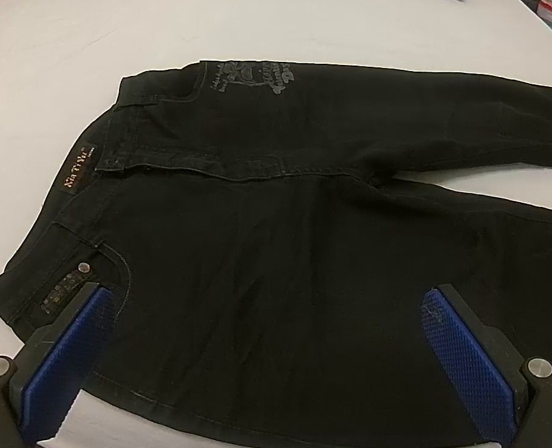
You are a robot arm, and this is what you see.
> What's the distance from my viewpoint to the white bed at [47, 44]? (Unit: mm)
Approximately 601 mm
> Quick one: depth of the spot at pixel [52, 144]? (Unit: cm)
Approximately 42.0 cm
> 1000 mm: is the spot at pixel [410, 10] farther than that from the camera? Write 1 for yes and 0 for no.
0
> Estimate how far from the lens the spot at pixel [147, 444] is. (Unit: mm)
Approximately 232 mm
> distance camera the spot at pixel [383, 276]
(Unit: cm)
Approximately 30.7 cm
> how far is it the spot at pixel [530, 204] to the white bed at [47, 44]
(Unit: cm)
Approximately 86.2 cm
